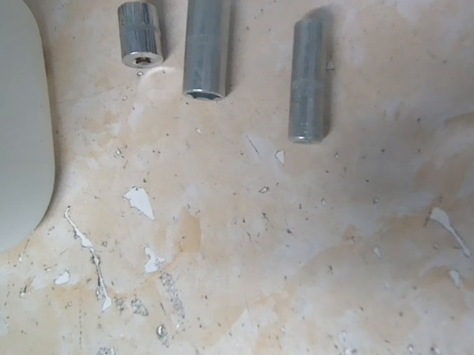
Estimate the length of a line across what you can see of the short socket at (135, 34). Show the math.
True span ≈ 2.0 cm
Edge pixels: (119, 36), (161, 32)
Span in the image = sqrt((161 - 119)^2 + (36 - 32)^2) = 42 px
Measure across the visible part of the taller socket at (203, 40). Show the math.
True span ≈ 1.9 cm
Edge pixels: (185, 40), (228, 42)
Span in the image = sqrt((228 - 185)^2 + (42 - 40)^2) = 43 px
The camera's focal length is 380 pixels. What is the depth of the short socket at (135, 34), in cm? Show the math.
Depth = focal length * true span / span in the image = 380 * 2.0 / 42 = 18.1 cm
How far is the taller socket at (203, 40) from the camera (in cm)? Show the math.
Depth = focal length * true span / span in the image = 380 * 1.9 / 43 = 16.8 cm
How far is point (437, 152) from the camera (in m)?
0.155
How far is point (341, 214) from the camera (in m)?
0.165
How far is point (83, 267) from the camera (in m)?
0.209
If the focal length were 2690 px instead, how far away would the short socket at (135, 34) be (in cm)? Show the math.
Depth = focal length * true span / span in the image = 2690 * 2.0 / 42 = 128.1 cm
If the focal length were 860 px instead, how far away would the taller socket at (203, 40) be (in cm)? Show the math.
Depth = focal length * true span / span in the image = 860 * 1.9 / 43 = 38.0 cm
